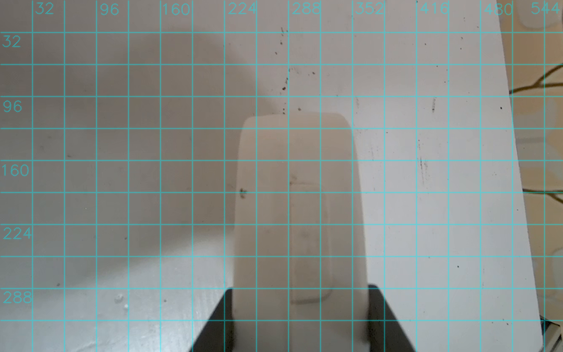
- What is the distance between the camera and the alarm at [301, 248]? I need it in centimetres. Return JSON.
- {"result_cm": 8.2}
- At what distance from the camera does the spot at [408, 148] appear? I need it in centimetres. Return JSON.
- {"result_cm": 26.1}
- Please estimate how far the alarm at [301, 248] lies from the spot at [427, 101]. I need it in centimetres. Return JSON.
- {"result_cm": 26.0}
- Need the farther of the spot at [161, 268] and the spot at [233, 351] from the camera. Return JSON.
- {"result": "spot at [161, 268]"}
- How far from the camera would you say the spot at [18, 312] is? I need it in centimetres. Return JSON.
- {"result_cm": 12.6}
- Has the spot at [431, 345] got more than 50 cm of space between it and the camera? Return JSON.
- {"result": false}
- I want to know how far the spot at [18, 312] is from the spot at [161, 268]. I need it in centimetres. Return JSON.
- {"result_cm": 5.3}
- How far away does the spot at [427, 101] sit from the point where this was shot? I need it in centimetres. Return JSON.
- {"result_cm": 27.9}
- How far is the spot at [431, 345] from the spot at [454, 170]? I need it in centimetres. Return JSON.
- {"result_cm": 16.1}
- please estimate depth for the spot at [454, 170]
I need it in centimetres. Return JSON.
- {"result_cm": 30.2}
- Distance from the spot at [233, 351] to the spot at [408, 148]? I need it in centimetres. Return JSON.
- {"result_cm": 23.4}
